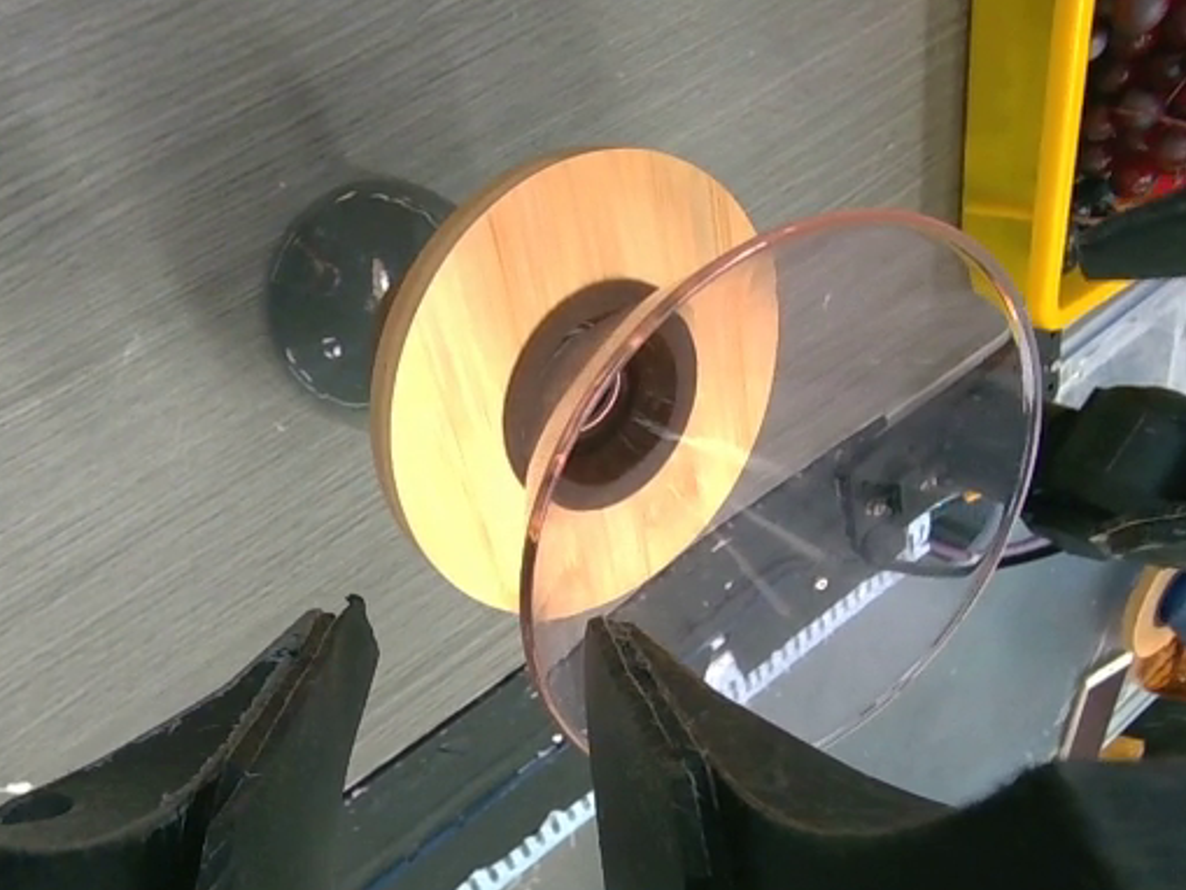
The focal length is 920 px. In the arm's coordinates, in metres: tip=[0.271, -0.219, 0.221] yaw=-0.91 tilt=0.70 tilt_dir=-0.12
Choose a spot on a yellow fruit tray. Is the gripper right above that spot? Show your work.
Yellow fruit tray: at (1033, 1)
Where the gripper would land: (168, 371)
Gap right in the image ≈ 0.388 m
Gap up in the image ≈ 0.134 m
Image right, in the arm's axes = (cos(yaw), sin(yaw)) = (cos(-0.91), sin(-0.91)) = (0.614, -0.790)
Image up, in the arm's axes = (-sin(yaw), cos(yaw)) = (0.790, 0.614)
Move = gap right * image right + gap up * image up = 0.388 * (0.614, -0.790) + 0.134 * (0.790, 0.614) = (0.344, -0.224) m
New position = tip + move = (0.271, -0.219) + (0.344, -0.224) = (0.615, -0.443) m
Length of the move = sqrt(0.344^2 + (-0.224)^2) = 0.411 m
Lined up (within 0.02 m)? 0.411 >= 0.02, so no
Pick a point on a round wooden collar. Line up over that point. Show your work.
Round wooden collar: at (567, 224)
Where the gripper would land: (168, 371)
Gap right in the image ≈ 0.061 m
Gap up in the image ≈ 0.057 m
Image right, in the arm's axes = (cos(yaw), sin(yaw)) = (cos(-0.91), sin(-0.91)) = (0.614, -0.790)
Image up, in the arm's axes = (-sin(yaw), cos(yaw)) = (0.790, 0.614)
Move = gap right * image right + gap up * image up = 0.061 * (0.614, -0.790) + 0.057 * (0.790, 0.614) = (0.082, -0.013) m
New position = tip + move = (0.271, -0.219) + (0.082, -0.013) = (0.353, -0.232) m
Length of the move = sqrt(0.082^2 + (-0.013)^2) = 0.083 m
Lined up before the move (within 0.02 m)? 0.083 >= 0.02, so no
